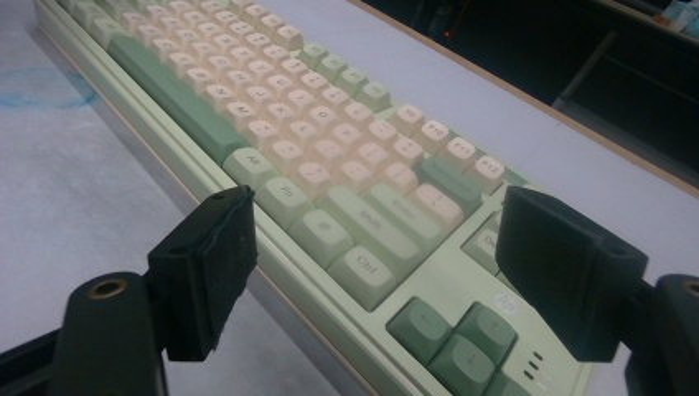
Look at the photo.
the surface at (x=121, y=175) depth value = 17.2cm
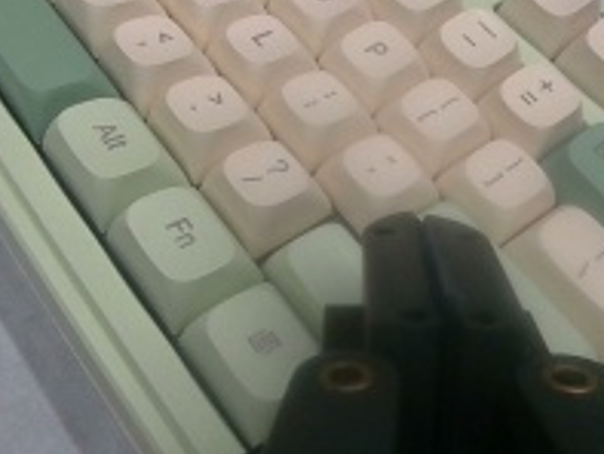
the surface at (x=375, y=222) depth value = 11.0cm
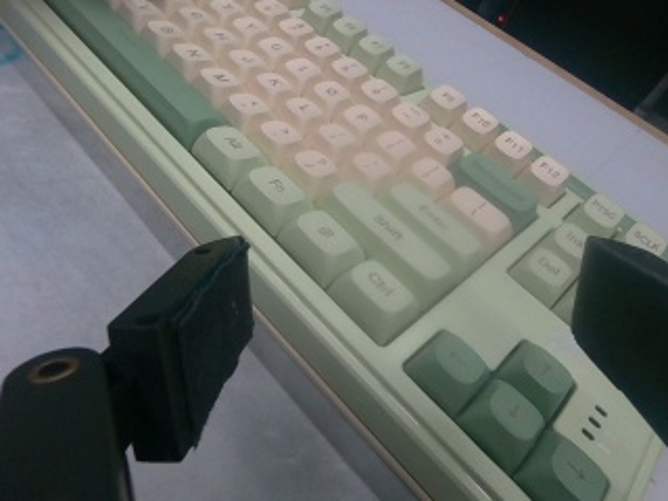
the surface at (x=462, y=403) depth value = 11.5cm
